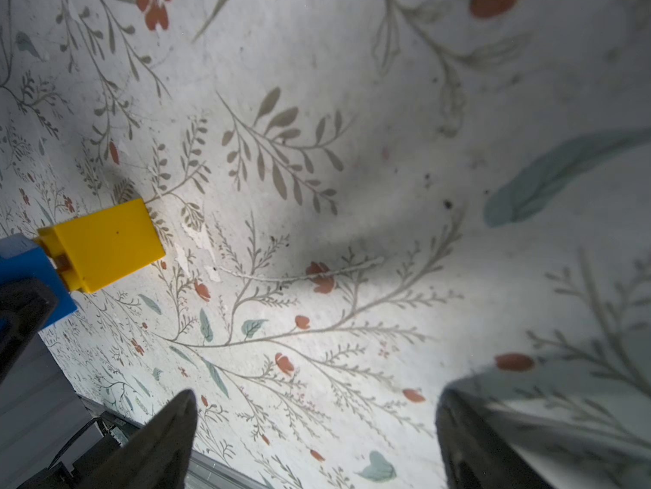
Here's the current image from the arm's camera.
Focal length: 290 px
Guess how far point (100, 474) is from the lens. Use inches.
2.4
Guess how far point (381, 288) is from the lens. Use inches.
3.6
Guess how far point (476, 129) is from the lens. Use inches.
2.5
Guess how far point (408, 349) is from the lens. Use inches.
3.8
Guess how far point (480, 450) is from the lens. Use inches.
2.9
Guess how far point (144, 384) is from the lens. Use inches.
11.4
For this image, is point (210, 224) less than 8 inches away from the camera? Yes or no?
yes
